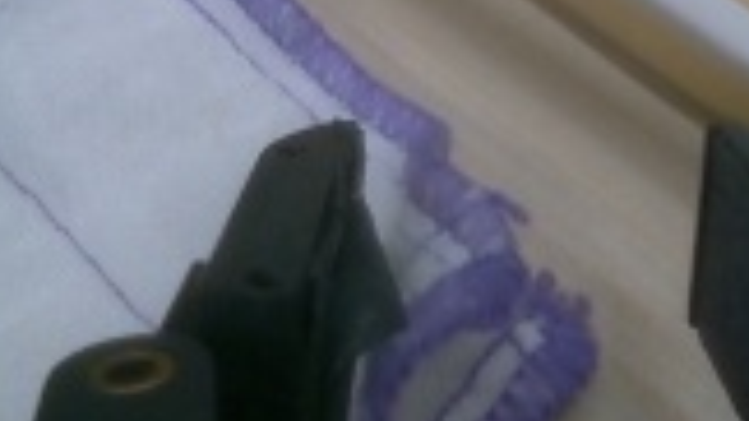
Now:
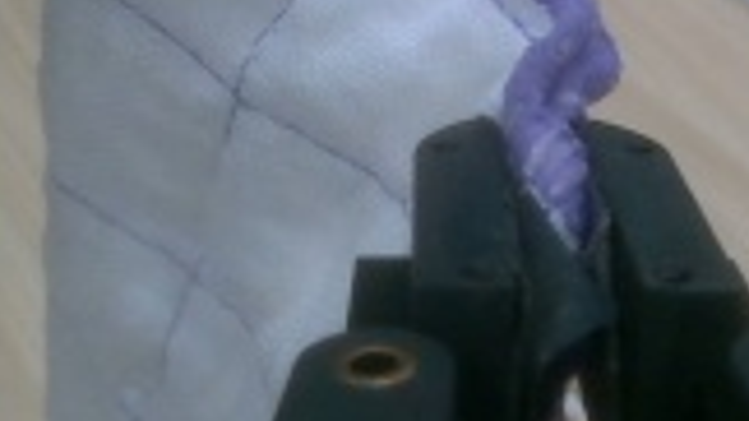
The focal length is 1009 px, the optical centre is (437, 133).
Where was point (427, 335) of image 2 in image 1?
on the gripper
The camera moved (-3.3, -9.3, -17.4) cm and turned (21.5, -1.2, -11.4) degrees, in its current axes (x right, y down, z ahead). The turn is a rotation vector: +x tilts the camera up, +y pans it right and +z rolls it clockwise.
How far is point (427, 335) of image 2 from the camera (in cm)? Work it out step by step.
Match in image 1: it moves with the camera, so can't triangulate
Depth: about 7.5 cm
